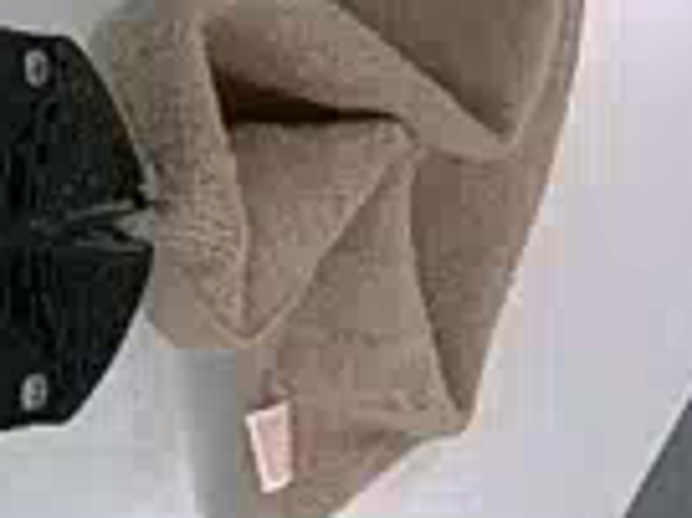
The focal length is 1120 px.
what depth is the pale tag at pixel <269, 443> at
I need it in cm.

39.4

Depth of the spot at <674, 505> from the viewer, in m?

1.756

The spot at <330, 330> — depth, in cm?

39.7

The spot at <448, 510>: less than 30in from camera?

Yes

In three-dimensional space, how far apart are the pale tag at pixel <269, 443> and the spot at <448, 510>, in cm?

9.7

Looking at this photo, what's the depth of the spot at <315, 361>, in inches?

15.7

